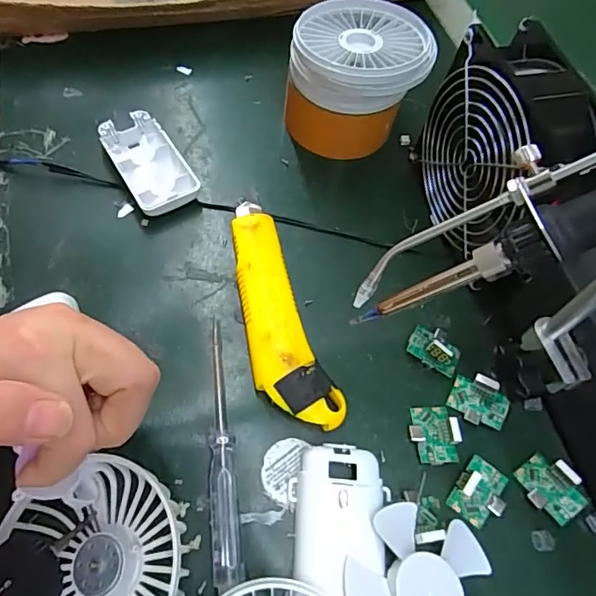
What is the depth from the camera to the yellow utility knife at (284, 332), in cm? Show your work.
Edges: (238, 205), (329, 431)
True size across the line of sight ≈ 15.1 cm
Apparent size = sqrt((329 - 238)^2 + (431 - 205)^2) = 244 px
Focal length ≈ 490 px
Distance = focal length * true size / apparent size = 490 * 15.1 / 244 = 30.3 cm
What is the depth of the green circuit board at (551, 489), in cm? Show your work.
Edges: (528, 458), (576, 516)
True size across the line of sight ≈ 3.9 cm
Apparent size = sqrt((576 - 528)^2 + (516 - 458)^2) = 75 px
Distance = focal length * true size / apparent size = 490 * 3.9 / 75 = 25.5 cm
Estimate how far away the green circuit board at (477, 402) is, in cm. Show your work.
Edges: (450, 391), (507, 416)
True size across the line of sight ≈ 3.5 cm
Apparent size = sqrt((507 - 450)^2 + (416 - 391)^2) = 62 px
Distance = focal length * true size / apparent size = 490 * 3.5 / 62 = 27.7 cm
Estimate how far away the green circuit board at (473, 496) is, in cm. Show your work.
Edges: (497, 469), (462, 518)
True size across the line of sight ≈ 3.1 cm
Apparent size = sqrt((497 - 462)^2 + (518 - 469)^2) = 60 px
Distance = focal length * true size / apparent size = 490 * 3.1 / 60 = 25.3 cm
